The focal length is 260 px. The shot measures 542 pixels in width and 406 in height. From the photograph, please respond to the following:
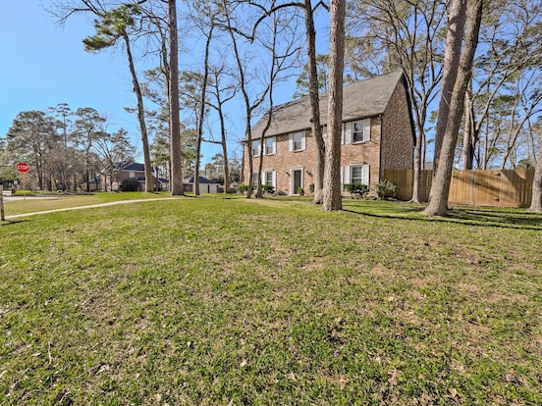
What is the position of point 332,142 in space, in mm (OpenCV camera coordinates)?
(1566, -1547, 6737)

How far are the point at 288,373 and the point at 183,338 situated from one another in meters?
1.02

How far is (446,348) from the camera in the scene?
2.25 m

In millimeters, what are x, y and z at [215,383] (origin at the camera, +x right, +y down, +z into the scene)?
(-428, 1389, 1966)

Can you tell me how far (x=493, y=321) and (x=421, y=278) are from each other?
2.73ft

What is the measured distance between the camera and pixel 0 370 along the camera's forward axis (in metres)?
2.07

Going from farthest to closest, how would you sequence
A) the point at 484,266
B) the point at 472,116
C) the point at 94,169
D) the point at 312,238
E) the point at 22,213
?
the point at 94,169 → the point at 472,116 → the point at 22,213 → the point at 312,238 → the point at 484,266

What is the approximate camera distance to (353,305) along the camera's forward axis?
2.82m

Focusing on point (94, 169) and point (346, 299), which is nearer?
point (346, 299)

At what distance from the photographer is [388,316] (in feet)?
8.73

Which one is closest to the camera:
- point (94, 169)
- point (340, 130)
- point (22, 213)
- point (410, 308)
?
point (410, 308)

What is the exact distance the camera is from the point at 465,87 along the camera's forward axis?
6214mm

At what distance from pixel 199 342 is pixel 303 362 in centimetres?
95

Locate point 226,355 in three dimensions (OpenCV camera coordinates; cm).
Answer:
(-39, 132, 222)

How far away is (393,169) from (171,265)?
1478 centimetres

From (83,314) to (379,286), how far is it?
338cm

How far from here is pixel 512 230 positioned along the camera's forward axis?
5.34 meters

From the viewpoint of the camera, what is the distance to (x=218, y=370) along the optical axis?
2.08 meters

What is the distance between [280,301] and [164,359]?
4.16 feet

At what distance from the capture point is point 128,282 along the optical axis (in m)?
3.34

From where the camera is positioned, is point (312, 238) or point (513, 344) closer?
point (513, 344)

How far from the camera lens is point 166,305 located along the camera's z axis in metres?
2.87

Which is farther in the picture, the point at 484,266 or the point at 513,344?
the point at 484,266
